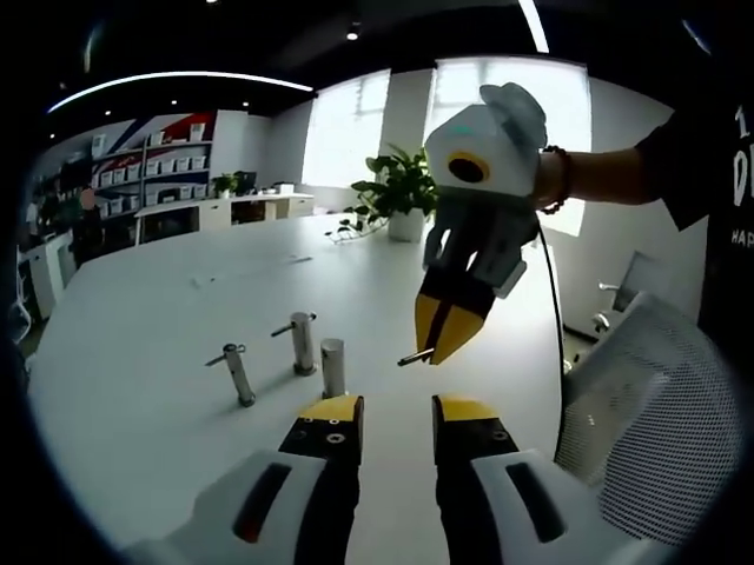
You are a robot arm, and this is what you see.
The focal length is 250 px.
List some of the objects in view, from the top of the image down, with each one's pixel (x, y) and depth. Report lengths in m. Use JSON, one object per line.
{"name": "white storage bin", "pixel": [197, 163], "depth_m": 3.232}
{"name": "green potted plant", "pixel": [226, 184], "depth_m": 2.510}
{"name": "green potted plant", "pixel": [402, 195], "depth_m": 0.793}
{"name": "metal cylinder", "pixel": [301, 321], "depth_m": 0.217}
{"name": "metal cylinder", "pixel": [331, 350], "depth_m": 0.186}
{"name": "metal cylinder", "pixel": [246, 397], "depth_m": 0.180}

